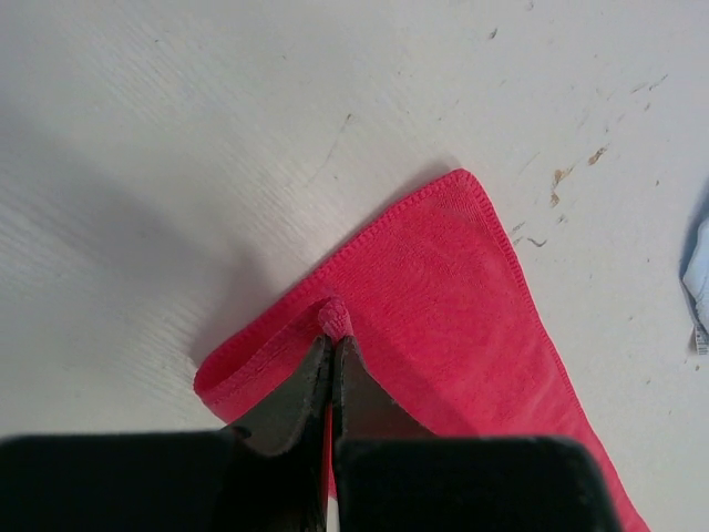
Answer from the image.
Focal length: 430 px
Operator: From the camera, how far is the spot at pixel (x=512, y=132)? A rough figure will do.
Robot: 9 inches.
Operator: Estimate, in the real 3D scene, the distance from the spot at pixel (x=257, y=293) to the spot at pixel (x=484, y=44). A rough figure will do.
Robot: 7 inches.
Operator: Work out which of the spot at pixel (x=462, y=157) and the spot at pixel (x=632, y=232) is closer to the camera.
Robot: The spot at pixel (x=462, y=157).
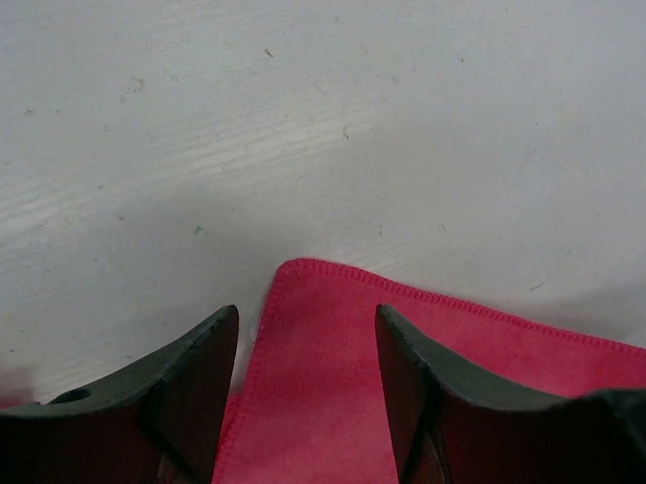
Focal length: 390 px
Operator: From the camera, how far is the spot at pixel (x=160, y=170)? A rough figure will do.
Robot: 7 inches.
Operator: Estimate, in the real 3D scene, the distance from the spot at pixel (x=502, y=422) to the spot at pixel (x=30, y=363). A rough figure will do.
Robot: 8 inches.
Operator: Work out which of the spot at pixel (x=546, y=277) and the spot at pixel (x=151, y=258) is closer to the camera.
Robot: The spot at pixel (x=151, y=258).
